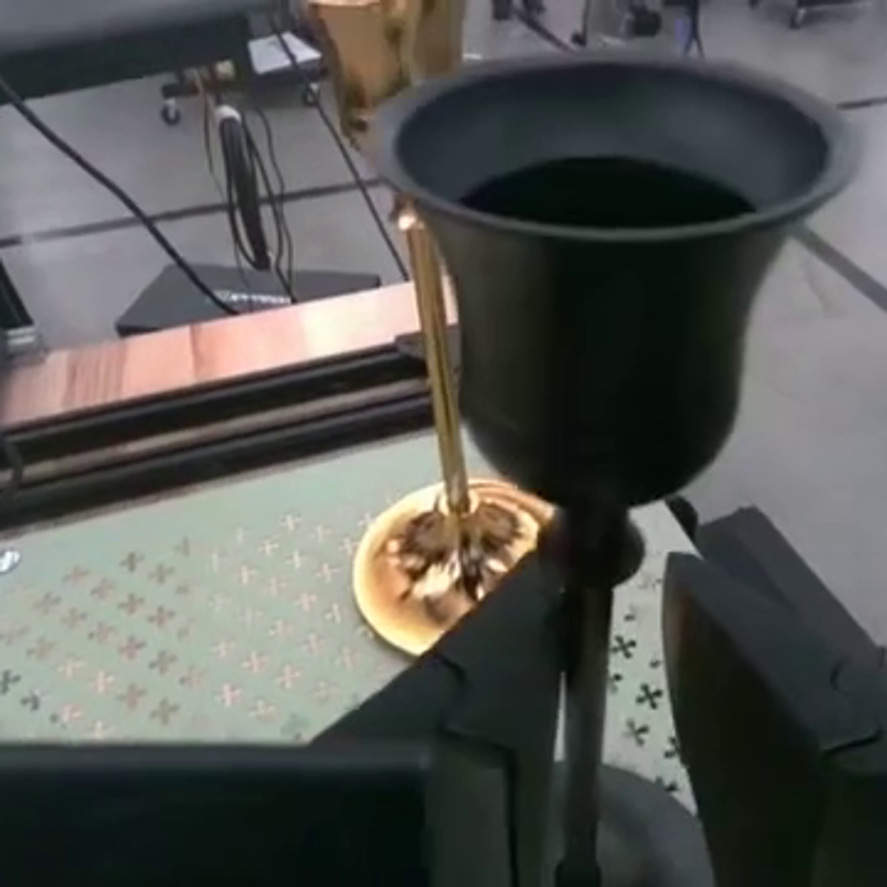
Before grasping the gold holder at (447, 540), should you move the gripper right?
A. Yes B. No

B

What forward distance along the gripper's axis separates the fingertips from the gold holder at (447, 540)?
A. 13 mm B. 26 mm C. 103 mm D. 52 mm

C

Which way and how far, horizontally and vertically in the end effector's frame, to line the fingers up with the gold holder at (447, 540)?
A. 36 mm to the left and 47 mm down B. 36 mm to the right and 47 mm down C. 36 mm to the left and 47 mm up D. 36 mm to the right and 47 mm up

A

